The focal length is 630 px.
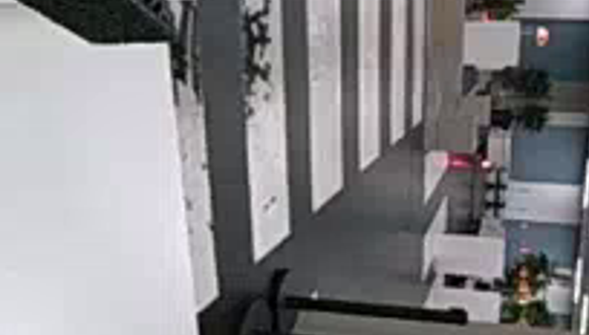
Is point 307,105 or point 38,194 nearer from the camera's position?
point 38,194

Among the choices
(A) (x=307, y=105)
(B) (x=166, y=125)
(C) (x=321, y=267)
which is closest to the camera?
(B) (x=166, y=125)

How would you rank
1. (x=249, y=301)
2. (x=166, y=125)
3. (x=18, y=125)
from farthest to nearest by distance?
1. (x=249, y=301)
2. (x=166, y=125)
3. (x=18, y=125)

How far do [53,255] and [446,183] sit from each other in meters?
8.459

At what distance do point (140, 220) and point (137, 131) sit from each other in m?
0.085

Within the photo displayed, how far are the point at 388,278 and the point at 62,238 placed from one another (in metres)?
4.995

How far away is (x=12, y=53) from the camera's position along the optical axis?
0.480m

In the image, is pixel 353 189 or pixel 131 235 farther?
pixel 353 189

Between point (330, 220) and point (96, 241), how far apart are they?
3.188 metres

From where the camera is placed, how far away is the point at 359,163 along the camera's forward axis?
422.7cm

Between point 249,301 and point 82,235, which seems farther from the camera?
point 249,301

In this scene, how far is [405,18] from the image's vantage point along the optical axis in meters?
5.357

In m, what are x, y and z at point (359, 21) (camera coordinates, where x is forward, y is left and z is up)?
(4.036, -0.429, 0.926)

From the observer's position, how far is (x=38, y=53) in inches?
19.76

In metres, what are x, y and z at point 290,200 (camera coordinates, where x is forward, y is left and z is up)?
(3.078, 0.008, -0.164)

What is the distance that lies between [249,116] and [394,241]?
3107 mm

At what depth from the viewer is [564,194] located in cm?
1112.5

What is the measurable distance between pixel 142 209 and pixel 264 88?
2136mm

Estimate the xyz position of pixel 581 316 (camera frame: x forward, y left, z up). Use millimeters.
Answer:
(11058, -5446, -2827)

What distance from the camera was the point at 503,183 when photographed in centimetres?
1153.7

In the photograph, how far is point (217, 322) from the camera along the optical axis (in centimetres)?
244.2

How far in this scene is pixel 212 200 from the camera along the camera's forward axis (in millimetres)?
2371

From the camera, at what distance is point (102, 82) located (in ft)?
1.858
